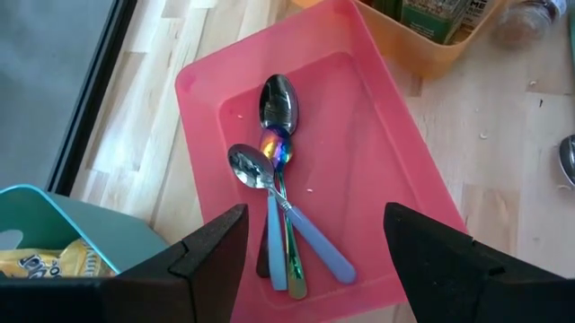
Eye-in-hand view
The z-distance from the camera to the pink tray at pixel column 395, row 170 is 27.6 centimetres.
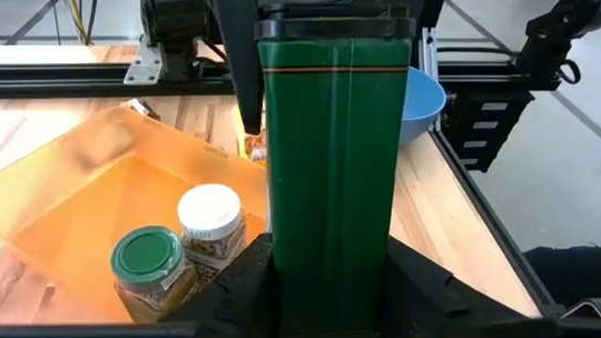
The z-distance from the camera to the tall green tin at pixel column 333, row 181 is 7.6 centimetres.
